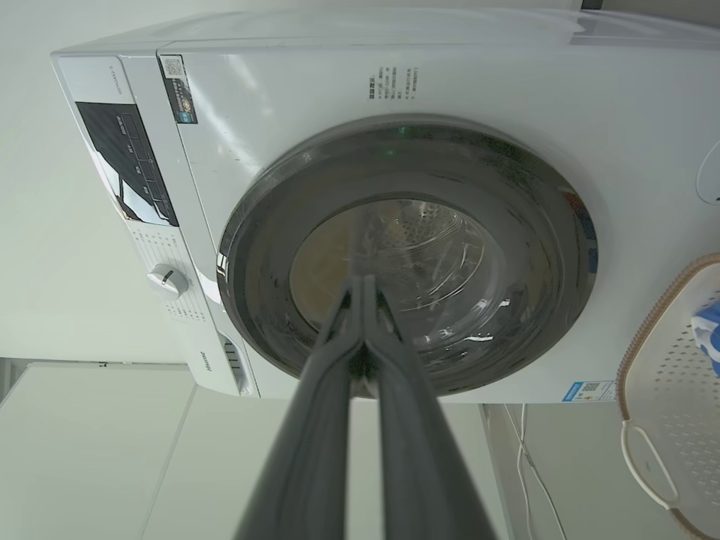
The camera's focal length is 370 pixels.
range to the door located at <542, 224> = 16.5 inches
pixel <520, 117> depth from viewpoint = 14.8 inches
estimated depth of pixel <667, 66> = 13.5 inches
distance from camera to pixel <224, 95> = 14.4 inches
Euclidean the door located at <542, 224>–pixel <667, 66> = 7.3 inches
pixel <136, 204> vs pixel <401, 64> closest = pixel <401, 64>
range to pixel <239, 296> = 20.0 inches
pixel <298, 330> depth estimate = 22.9 inches
